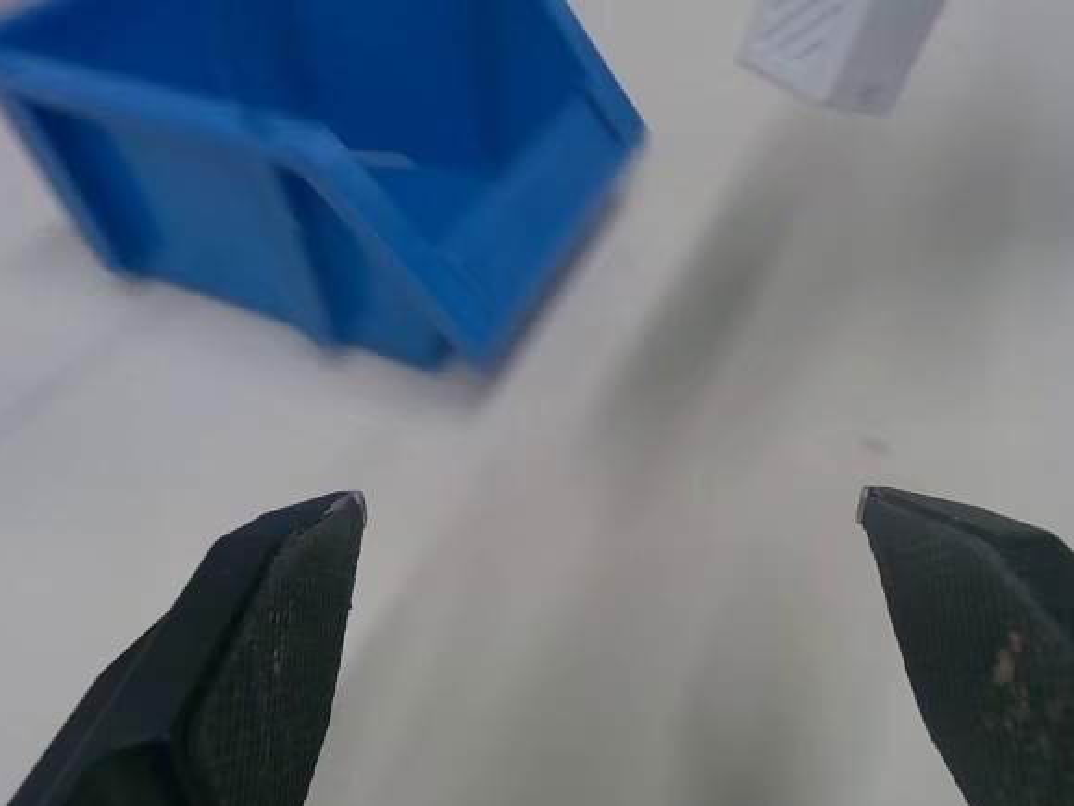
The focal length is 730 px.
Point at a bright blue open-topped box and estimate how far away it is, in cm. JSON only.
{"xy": [334, 167], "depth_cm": 17.2}
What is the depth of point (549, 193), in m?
0.22
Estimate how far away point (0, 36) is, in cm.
21.3
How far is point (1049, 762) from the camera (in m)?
0.07
